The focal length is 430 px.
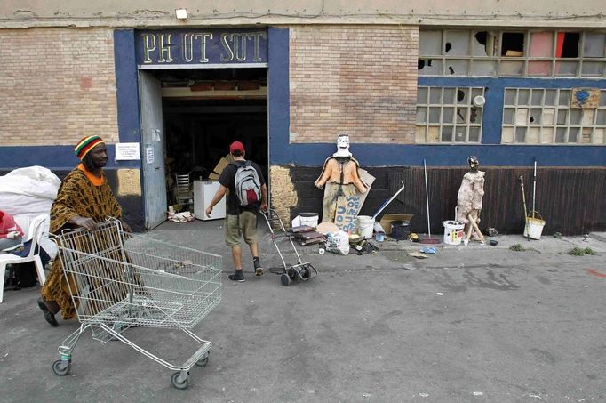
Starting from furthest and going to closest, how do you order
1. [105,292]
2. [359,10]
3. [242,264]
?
[359,10]
[242,264]
[105,292]

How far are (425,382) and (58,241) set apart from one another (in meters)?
3.16

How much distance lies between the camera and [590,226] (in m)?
8.97

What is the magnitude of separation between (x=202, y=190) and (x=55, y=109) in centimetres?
330

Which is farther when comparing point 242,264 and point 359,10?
point 359,10

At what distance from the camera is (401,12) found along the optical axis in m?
8.41

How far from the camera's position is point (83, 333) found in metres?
4.28

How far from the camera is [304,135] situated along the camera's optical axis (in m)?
8.59

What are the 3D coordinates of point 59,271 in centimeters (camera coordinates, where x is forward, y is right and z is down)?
(411, -230, 66)

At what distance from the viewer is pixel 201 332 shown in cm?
436

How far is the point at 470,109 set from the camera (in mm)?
8844

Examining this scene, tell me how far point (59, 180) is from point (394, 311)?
6481 millimetres

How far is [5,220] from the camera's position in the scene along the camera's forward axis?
18.5ft

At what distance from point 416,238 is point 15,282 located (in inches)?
257

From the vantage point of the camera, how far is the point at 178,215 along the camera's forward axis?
9.98 m

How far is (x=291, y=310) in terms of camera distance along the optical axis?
4.95m

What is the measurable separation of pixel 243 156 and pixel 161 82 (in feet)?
16.3

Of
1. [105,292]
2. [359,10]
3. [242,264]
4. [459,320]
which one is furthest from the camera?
[359,10]

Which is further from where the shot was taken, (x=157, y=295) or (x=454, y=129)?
(x=454, y=129)

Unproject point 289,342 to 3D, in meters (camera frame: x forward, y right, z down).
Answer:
(4.15, -0.13, 1.35)

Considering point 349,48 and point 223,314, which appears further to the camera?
point 349,48

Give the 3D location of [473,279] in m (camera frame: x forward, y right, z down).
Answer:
(6.13, 2.40, 1.10)

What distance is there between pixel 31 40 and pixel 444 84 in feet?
26.6
